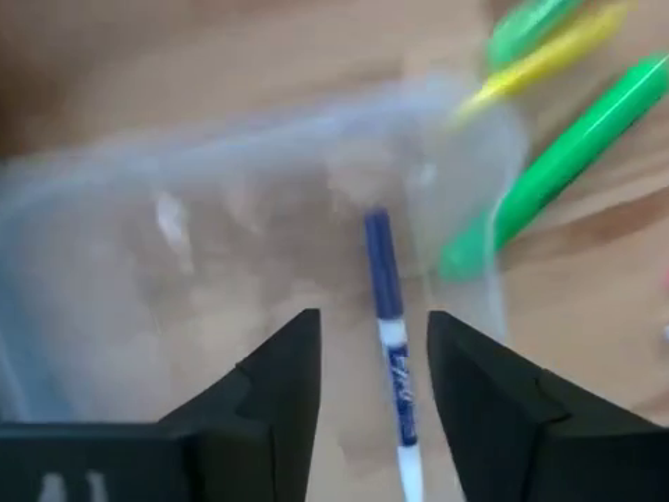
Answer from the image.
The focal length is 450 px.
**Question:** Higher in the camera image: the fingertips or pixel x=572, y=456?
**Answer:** In the camera image, the fingertips appear higher than pixel x=572, y=456.

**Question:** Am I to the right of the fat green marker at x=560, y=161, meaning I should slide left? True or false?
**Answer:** false

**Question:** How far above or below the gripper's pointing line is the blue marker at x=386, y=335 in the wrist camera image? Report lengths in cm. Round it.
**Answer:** Nudge it 5cm down.

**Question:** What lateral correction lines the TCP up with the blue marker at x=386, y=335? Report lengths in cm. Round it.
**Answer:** Should be 1cm to the right.

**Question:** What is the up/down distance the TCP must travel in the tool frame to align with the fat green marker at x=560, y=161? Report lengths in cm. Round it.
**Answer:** About 3cm up.

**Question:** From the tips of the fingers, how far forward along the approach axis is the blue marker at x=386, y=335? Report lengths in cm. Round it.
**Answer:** Something like 9cm.

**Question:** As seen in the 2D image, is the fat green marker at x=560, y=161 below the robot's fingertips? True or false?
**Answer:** False.

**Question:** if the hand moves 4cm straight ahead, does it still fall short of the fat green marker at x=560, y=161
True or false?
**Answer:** true

